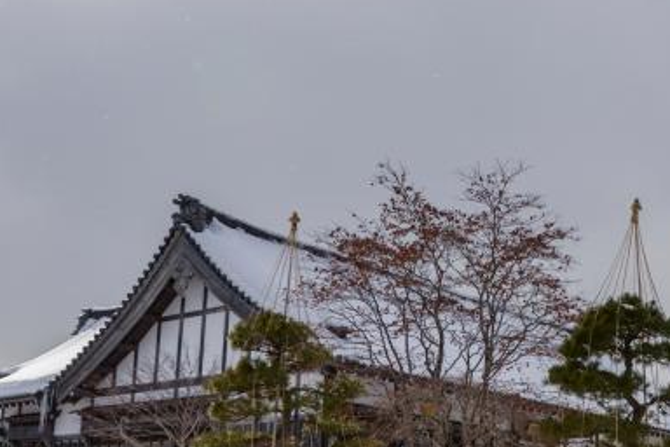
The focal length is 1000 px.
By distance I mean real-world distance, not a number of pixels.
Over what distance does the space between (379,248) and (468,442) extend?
4.24 m

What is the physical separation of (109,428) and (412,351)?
347 inches

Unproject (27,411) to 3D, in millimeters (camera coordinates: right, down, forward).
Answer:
(-8571, 5325, 28893)

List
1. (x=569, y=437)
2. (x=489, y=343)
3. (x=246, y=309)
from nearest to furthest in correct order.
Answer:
(x=569, y=437) → (x=489, y=343) → (x=246, y=309)

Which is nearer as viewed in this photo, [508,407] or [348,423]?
[348,423]

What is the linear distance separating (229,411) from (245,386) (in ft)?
1.42

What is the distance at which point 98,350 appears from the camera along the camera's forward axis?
2619cm

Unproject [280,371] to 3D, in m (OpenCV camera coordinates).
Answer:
(-0.74, 2.03, 13.69)

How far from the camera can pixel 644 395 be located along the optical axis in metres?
14.2

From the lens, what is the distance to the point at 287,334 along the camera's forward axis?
1379 cm

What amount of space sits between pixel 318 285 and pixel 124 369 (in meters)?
8.80

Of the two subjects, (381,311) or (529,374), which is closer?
(381,311)

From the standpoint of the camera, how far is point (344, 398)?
45.5 ft

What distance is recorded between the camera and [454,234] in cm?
1747

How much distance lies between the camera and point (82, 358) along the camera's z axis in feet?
86.1

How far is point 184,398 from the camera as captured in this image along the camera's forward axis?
23771 mm

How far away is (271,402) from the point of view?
1423 cm

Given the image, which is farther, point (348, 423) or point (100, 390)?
point (100, 390)

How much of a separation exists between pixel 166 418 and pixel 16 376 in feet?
30.7

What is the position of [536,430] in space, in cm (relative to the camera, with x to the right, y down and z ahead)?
(310, 319, 1497)

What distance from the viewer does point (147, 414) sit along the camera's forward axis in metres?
24.0

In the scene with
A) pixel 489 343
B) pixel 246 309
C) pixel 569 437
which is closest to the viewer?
pixel 569 437

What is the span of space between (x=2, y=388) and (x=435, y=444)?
53.2 feet
